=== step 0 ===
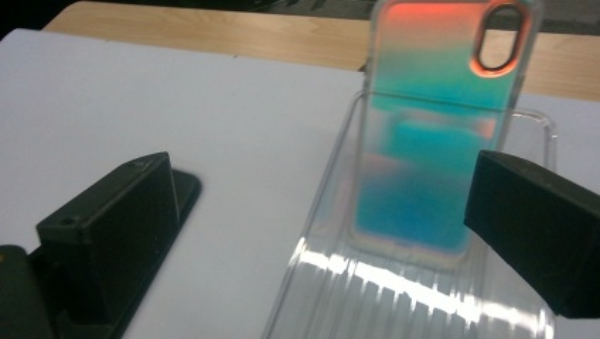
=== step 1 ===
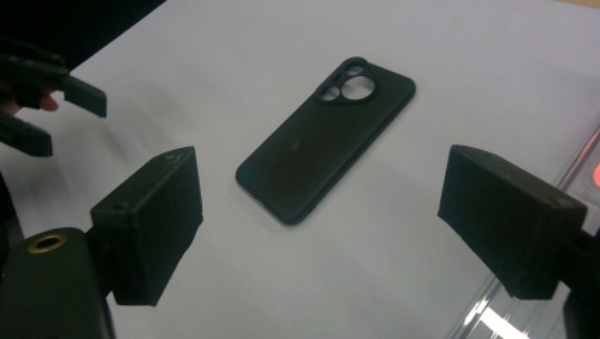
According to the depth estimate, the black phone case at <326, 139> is 10.0 inches from the camera.
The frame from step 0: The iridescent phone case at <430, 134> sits 6.6 inches from the camera.
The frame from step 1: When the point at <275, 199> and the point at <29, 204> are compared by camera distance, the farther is the point at <29, 204>.
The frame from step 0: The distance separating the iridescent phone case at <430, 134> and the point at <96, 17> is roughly 21.5 inches.
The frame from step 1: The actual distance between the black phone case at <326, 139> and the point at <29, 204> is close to 13.1 inches.
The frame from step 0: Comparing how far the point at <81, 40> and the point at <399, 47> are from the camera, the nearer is the point at <399, 47>.
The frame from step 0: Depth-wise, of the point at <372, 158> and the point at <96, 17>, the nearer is the point at <372, 158>.
